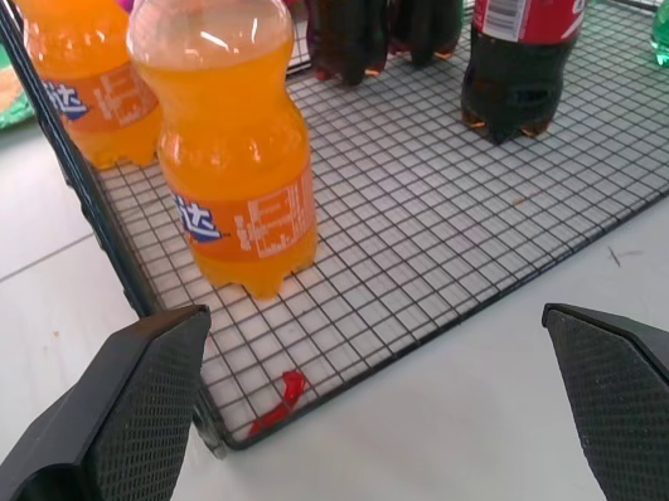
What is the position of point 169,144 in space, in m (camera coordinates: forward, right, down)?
(0.192, -0.063, -0.041)

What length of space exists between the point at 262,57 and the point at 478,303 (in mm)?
143

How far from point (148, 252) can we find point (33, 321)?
0.064 m

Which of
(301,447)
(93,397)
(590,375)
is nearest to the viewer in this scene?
(93,397)

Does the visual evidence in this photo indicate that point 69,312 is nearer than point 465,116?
Yes

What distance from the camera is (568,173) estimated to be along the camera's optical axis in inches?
11.73

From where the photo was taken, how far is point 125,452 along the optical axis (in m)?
0.065

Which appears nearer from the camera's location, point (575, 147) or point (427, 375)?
point (427, 375)

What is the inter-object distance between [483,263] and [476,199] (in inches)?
1.97

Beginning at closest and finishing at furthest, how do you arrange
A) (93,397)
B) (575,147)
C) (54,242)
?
(93,397) < (54,242) < (575,147)

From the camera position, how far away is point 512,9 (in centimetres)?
26.3

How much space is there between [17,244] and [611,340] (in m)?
0.297

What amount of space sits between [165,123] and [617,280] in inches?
8.51

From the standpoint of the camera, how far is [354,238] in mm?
270

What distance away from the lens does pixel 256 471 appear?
0.185 m

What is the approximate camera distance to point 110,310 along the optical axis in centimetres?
24.1

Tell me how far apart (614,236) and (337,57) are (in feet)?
0.704

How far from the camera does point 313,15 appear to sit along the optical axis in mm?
346

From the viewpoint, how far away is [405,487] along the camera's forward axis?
177mm

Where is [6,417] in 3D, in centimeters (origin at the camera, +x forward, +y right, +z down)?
(20.6, -14.0, 7.1)

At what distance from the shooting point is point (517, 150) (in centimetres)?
31.6

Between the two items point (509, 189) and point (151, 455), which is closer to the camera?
point (151, 455)

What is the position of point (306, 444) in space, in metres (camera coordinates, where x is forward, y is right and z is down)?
(0.191, -0.011, 0.076)
